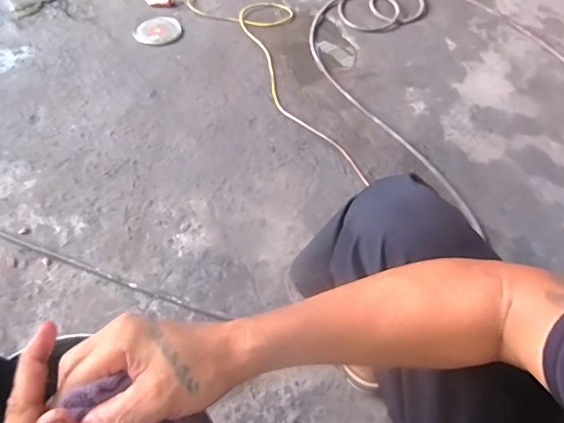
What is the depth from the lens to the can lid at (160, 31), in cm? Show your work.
Opposite edges: (135, 39), (181, 24)
Physical size parallel to the image plane ≈ 16.0 cm
Apparent size = √((181 - 135)² + (39 - 24)²) = 48 px
Focal length ≈ 430 px
Distance from the camera = focal length · physical size / apparent size = 430 · 16.0 / 48 = 143.3 cm
